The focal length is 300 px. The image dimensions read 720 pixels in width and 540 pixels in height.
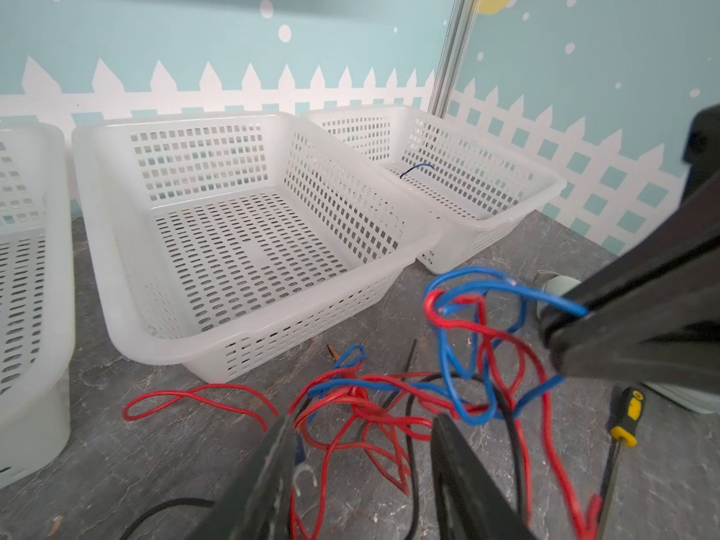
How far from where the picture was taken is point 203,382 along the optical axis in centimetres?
25.8

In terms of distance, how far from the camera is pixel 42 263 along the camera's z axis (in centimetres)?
31.4

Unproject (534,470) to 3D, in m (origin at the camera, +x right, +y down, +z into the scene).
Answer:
(0.141, 0.150, 0.247)

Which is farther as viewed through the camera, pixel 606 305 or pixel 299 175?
pixel 299 175

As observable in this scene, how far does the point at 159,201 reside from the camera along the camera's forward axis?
399 millimetres

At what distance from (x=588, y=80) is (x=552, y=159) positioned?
12.7 cm

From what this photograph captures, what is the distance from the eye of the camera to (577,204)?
1.880 feet

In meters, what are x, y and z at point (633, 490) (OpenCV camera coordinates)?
(0.220, 0.166, 0.247)

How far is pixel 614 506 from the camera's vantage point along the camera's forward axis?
0.238 meters

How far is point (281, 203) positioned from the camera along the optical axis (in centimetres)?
45.9

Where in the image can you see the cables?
[358, 387]

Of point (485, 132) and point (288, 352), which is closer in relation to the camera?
point (288, 352)

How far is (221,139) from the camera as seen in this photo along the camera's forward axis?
0.419 metres

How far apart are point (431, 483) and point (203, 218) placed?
1.361 feet

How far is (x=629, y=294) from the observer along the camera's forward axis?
8.2cm

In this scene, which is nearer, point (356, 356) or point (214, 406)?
point (214, 406)

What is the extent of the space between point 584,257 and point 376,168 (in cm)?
38.0

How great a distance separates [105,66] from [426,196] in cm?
40.7
